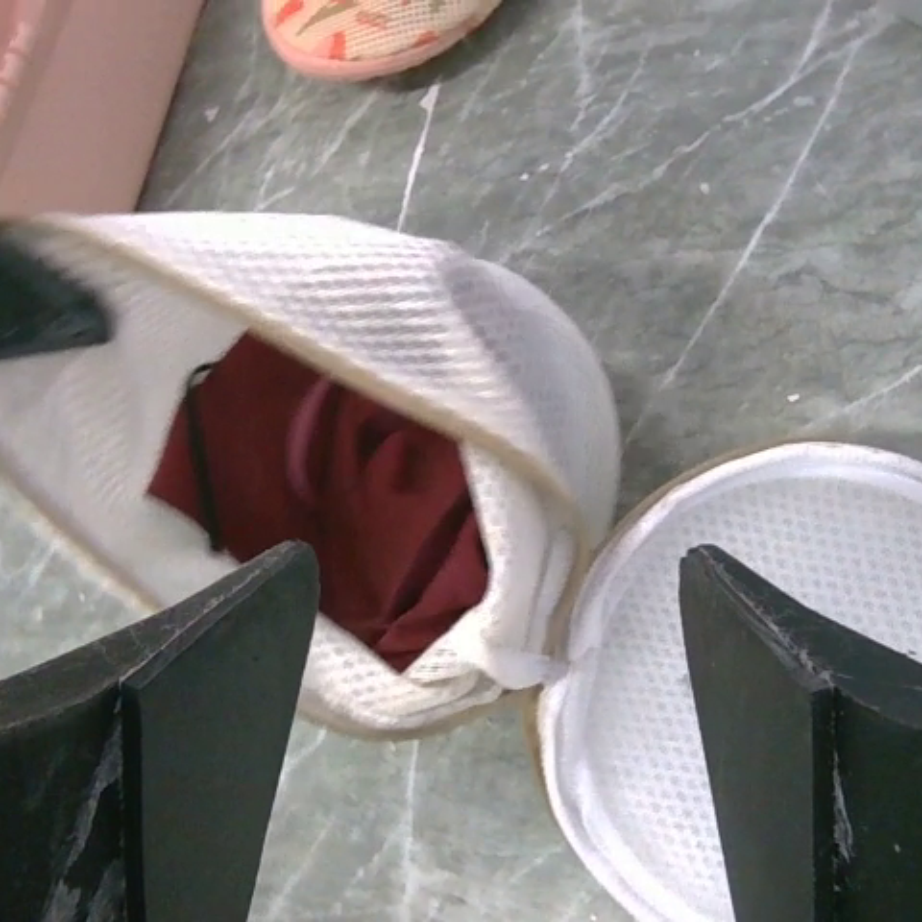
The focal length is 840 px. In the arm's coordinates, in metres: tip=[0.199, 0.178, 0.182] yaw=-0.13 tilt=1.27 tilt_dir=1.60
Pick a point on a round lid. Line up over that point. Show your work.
Round lid: at (840, 517)
Going straight down, the gripper lands at: (738, 665)
Error right in the picture: about 0.045 m
Error up in the picture: about 0.037 m
Picture right, in the arm's axes = (cos(yaw), sin(yaw)) = (cos(-0.13), sin(-0.13)) = (0.992, -0.130)
Picture up, in the arm's axes = (-sin(yaw), cos(yaw)) = (0.130, 0.992)
Move = error right * picture right + error up * picture up = 0.045 * (0.992, -0.130) + 0.037 * (0.130, 0.992) = (0.049, 0.031) m
Goal = tip + move = (0.199, 0.178) + (0.049, 0.031) = (0.248, 0.209) m
Distance to move = sqrt(0.049^2 + 0.031^2) = 0.058 m
Lined up already (within 0.02 m)? 0.058 >= 0.02, so no
